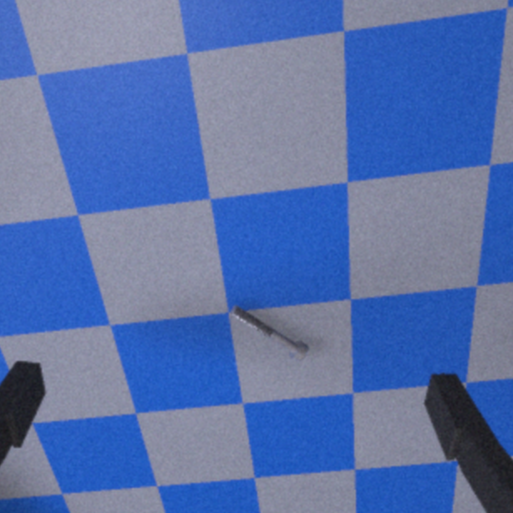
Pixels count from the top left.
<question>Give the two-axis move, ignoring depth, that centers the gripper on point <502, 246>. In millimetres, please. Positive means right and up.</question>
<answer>(72, 28)</answer>
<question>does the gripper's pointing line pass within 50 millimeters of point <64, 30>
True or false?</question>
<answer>False</answer>
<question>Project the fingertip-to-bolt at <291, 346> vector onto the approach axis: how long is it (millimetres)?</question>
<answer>21</answer>
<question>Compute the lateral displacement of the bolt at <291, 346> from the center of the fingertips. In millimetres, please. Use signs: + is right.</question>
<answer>16</answer>
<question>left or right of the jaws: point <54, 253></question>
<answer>left</answer>
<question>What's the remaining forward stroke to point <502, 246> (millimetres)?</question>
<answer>26</answer>
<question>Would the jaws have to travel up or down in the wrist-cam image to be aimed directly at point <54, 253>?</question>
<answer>up</answer>
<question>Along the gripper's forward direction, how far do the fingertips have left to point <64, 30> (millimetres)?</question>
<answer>23</answer>
